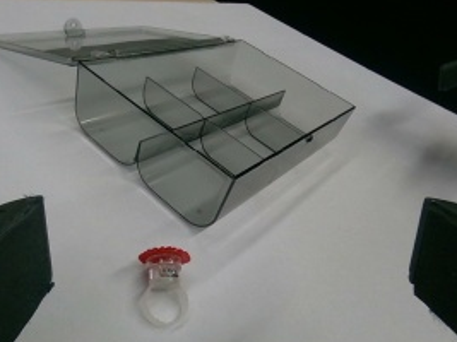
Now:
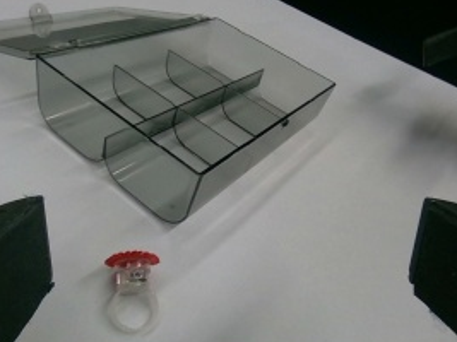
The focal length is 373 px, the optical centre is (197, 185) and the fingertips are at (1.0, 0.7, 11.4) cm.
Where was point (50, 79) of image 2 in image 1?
[91, 84]
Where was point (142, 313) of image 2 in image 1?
[172, 309]
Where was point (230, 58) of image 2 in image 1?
[252, 79]
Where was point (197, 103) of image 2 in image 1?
[223, 117]
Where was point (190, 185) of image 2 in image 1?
[222, 189]
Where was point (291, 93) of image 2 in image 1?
[310, 114]
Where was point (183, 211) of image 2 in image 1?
[212, 214]
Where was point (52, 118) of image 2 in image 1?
[87, 122]
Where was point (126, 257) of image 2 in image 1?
[160, 252]
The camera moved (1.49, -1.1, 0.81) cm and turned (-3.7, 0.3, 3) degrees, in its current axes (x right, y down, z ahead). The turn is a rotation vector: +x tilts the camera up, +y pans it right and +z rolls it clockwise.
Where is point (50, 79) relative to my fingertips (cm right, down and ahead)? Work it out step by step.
Match in image 1: (91, 84)
Lens distortion: small
Without the rotation = (91, 84) rotated by (3.7, -0.3, -3) degrees = (81, 63)
Shift in x = 81 - 50 = 31 px
Pixels from centre = 81 - 197 = -116 px
Depth = (focal length * move right - pixels from centre * move ahead) / shift = (373 * 1.49 - (-116) * 0.81) / 31 = (555.77 - (-93.96)) / 31 = 649.73 / 31 = 21.0 cm
Right of the camera = (x - centre x) * depth / focal length = (50 - 197) * 21.0 / 373 = -8.3 cm
Down from the camera = (y - centre y) * depth / focal length = (79 - 185) * 21.0 / 373 = -6.0 cm
Offset = (right, down, depth) - fingertips = (-8.3, -6.0, 21.0) - (1.0, 0.7, 11.4) = (-9.3, -6.7, 9.6) cm
If I closed now, would that point be between the fingertips? no
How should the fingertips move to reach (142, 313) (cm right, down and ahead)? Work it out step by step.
Match in image 1: (172, 309)
Lens distortion: small
Without the rotation = (172, 309) rotated by (3.7, -0.3, -3) degrees = (176, 284)
Shift in x = 176 - 142 = 34 px
Pixels from centre = 176 - 197 = -21 px
Depth = (focal length * move right - pixels from centre * move ahead) / shift = (373 * 1.49 - (-21) * 0.81) / 34 = (555.77 - (-17.01)) / 34 = 572.78 / 34 = 16.8 cm
Right of the camera = (x - centre x) * depth / focal length = (142 - 197) * 16.8 / 373 = -2.5 cm
Down from the camera = (y - centre y) * depth / focal length = (313 - 185) * 16.8 / 373 = 5.8 cm
Offset = (right, down, depth) - fingertips = (-2.5, 5.8, 16.8) - (1.0, 0.7, 11.4) = (-3.5, 5.1, 5.4) cm
If I closed now, would that point be between the fingertips? no
